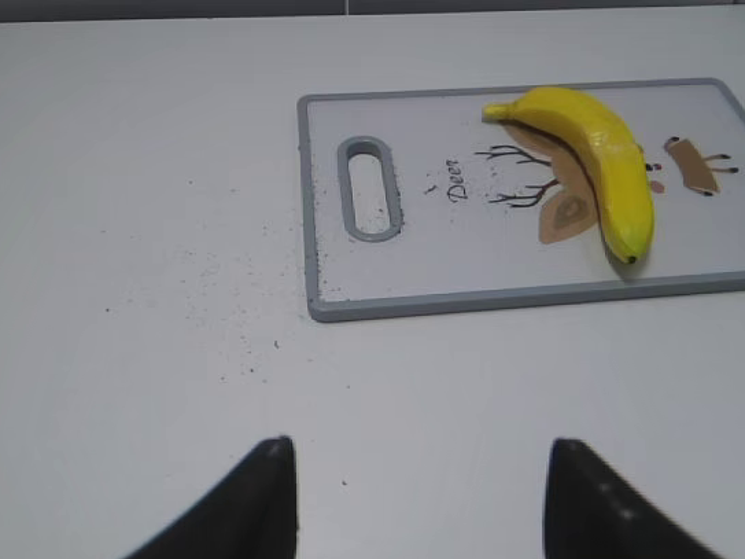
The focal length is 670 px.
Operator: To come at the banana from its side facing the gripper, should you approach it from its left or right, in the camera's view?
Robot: left
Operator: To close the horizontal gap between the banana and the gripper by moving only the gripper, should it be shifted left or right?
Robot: right
